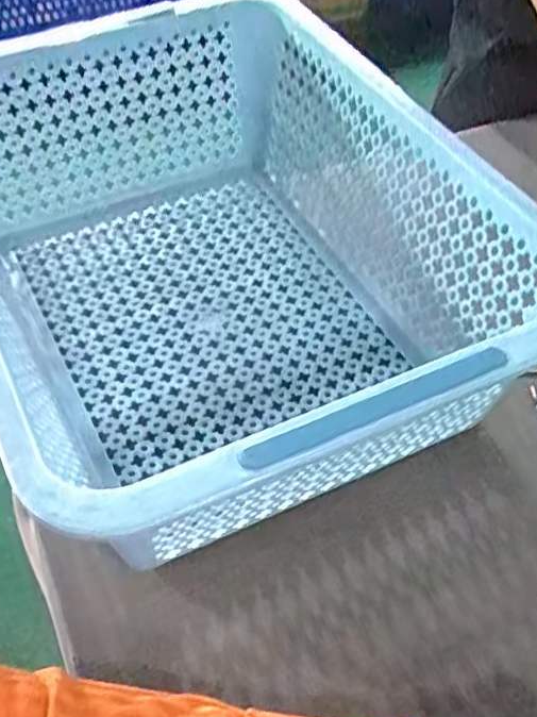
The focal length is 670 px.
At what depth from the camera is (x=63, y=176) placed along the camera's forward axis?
0.565 meters

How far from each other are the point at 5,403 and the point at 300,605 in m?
0.180

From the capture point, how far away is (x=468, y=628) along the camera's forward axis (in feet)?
1.099

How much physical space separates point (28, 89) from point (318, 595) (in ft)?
1.332

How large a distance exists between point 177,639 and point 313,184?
38.6 centimetres

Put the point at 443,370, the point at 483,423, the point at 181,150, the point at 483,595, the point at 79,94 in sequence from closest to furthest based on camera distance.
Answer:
the point at 443,370 → the point at 483,595 → the point at 483,423 → the point at 79,94 → the point at 181,150

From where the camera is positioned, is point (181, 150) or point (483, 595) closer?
point (483, 595)

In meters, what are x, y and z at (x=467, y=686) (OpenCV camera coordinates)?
(0.099, 0.162, 0.314)

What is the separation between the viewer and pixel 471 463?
0.407 m

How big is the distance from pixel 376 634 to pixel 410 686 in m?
0.031

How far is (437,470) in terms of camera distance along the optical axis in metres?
0.401

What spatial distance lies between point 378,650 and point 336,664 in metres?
0.023

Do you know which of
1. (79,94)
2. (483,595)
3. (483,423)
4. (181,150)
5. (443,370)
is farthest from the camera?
(181,150)

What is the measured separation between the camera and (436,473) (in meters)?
0.399

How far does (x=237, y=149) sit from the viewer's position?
0.631 m

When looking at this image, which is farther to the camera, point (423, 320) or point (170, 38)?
point (170, 38)

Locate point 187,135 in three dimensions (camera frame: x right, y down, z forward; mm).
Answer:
(-69, -185, 611)

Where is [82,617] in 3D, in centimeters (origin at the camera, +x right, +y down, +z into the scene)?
(-9.8, 13.7, 33.8)

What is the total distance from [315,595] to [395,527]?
63 mm

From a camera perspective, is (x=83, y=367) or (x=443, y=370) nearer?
(x=443, y=370)

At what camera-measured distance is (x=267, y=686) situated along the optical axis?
312mm

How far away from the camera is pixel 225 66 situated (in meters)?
0.601

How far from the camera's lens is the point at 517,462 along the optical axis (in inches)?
16.15
